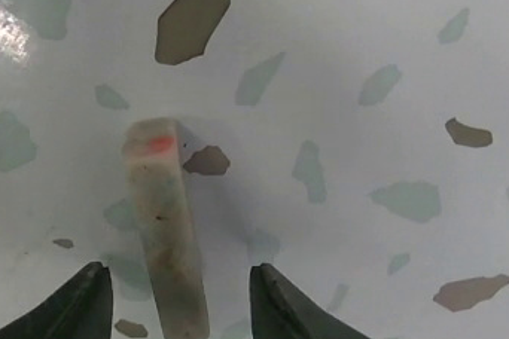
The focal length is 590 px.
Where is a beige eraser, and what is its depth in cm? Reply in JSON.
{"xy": [151, 149], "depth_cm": 12.1}
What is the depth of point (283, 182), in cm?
14.8
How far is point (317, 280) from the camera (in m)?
0.166
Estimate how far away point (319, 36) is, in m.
0.129
